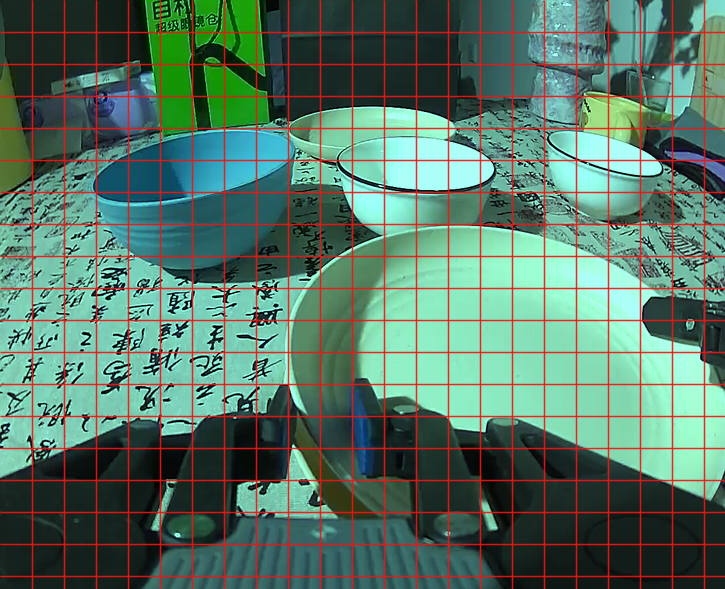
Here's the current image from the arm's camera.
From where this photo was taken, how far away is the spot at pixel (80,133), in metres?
Roughly 0.584 m
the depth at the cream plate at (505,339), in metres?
Roughly 0.222 m
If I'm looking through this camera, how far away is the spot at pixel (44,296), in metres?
Roughly 0.287 m
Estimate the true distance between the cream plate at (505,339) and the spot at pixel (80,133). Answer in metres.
Roughly 0.686 m
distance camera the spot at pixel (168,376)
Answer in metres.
Roughly 0.230 m
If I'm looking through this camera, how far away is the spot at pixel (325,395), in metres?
Roughly 0.173 m
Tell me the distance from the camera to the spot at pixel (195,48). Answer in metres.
Roughly 0.569 m
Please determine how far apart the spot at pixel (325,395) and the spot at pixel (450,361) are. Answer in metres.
Roughly 0.067 m
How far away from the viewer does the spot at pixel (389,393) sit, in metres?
Roughly 0.191 m
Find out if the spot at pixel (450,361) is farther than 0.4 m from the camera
No
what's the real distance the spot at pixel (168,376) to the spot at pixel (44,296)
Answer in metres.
Roughly 0.154 m
